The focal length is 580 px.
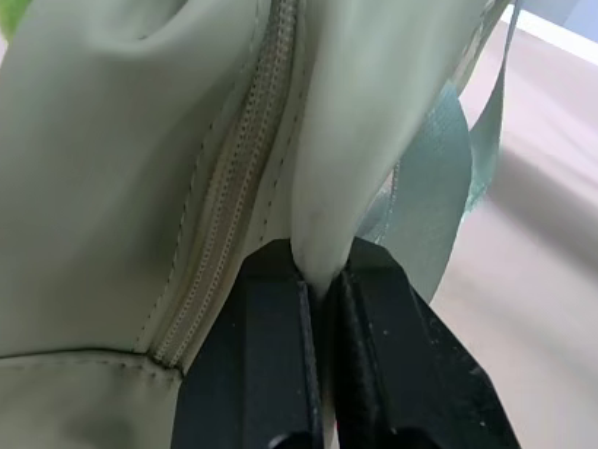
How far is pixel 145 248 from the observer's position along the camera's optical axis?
4.01 inches

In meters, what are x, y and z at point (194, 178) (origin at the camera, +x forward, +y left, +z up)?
(0.100, 0.018, 0.008)

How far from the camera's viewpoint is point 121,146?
92 mm

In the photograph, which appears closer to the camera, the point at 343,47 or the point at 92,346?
the point at 343,47

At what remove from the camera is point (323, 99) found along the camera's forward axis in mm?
85

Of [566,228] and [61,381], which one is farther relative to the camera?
[566,228]

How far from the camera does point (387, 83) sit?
0.282 ft

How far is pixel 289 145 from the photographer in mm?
97

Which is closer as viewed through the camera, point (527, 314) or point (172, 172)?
point (172, 172)

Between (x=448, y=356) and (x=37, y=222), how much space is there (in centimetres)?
6.8

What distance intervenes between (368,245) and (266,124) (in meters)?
0.03

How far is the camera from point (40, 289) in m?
0.10

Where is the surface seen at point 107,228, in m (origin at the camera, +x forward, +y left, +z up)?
(0.097, 0.033, -0.001)

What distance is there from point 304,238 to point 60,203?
0.04 meters

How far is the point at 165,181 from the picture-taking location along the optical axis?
98 millimetres

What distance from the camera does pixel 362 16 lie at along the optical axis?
0.296ft

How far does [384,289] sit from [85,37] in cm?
5.9
